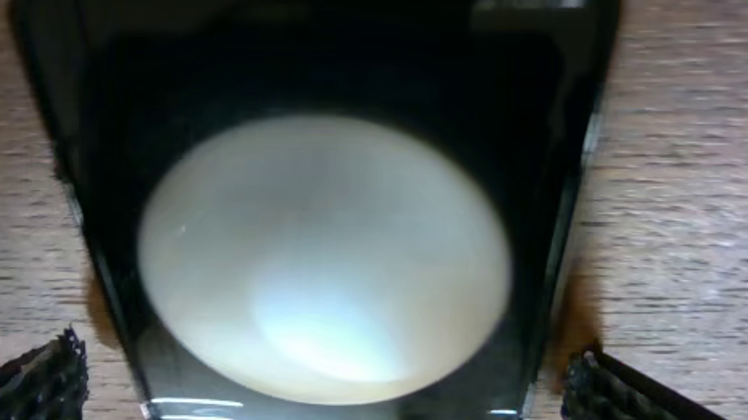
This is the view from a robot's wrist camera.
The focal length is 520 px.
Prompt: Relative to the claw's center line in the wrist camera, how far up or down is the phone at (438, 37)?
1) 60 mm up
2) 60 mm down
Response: 1

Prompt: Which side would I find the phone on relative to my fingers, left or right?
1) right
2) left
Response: 1

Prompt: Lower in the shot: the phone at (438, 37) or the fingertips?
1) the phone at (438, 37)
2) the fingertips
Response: 2

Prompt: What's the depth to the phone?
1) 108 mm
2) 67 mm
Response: 2

